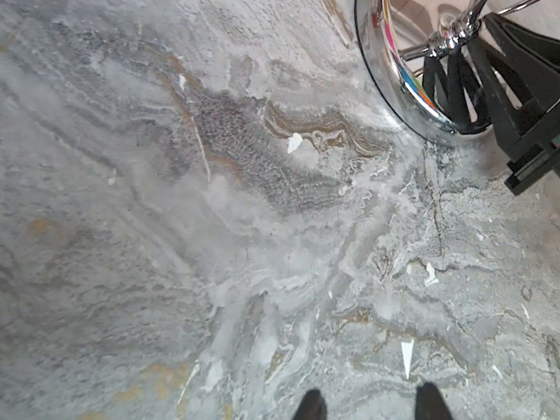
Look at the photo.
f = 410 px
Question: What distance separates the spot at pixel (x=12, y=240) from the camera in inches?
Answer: 6.8

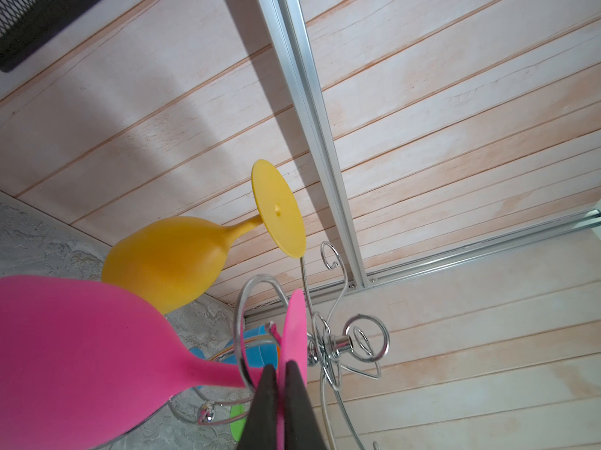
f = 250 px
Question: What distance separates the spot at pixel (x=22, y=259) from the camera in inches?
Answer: 10.7

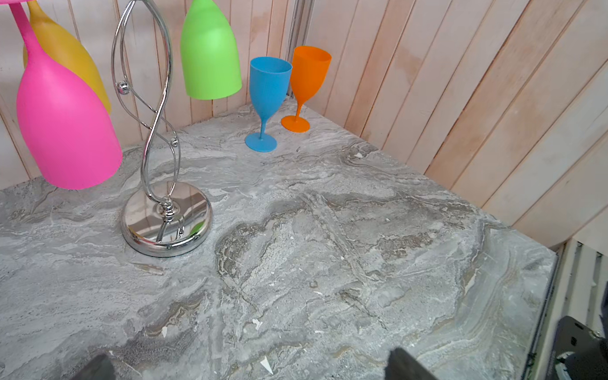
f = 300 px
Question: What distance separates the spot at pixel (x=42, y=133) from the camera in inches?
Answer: 8.8

